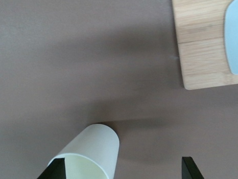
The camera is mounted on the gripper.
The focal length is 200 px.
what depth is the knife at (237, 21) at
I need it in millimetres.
191 mm
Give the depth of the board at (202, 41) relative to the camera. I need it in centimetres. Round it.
21 cm
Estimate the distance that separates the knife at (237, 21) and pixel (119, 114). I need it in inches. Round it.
7 in
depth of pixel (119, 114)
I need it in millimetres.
275 mm
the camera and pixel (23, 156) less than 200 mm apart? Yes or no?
No
